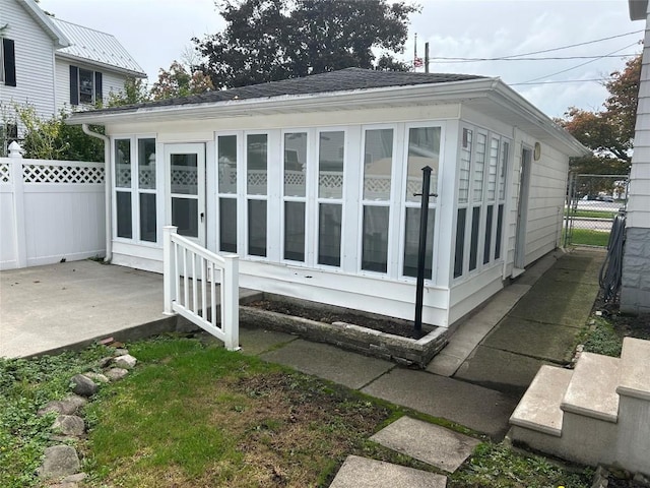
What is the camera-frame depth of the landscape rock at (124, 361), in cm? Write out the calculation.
Edges: (114, 358), (136, 363)
Actual size across the view ≈ 18.5 cm
Apparent size = √((136 − 114)² + (363 − 358)²) = 23 px
Focal length ≈ 470 px
Depth = focal length × actual size ÷ apparent size = 470 × 18.5 ÷ 23 = 378.0 cm
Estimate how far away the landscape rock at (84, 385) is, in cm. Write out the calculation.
Edges: (70, 385), (98, 385)
Actual size across the view ≈ 19.0 cm
Apparent size = 98 − 70 = 28 px
Depth = focal length × actual size ÷ apparent size = 470 × 19.0 ÷ 28 = 318.9 cm
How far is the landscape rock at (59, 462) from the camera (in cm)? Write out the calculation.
Edges: (40, 466), (80, 466)
Actual size across the view ≈ 21.0 cm
Apparent size = 80 − 40 = 40 px
Depth = focal length × actual size ÷ apparent size = 470 × 21.0 ÷ 40 = 246.8 cm
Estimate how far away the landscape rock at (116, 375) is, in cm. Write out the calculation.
Edges: (104, 374), (128, 370)
Actual size across the view ≈ 18.7 cm
Apparent size = √((128 − 104)² + (374 − 370)²) = 24 px
Depth = focal length × actual size ÷ apparent size = 470 × 18.7 ÷ 24 = 366.2 cm
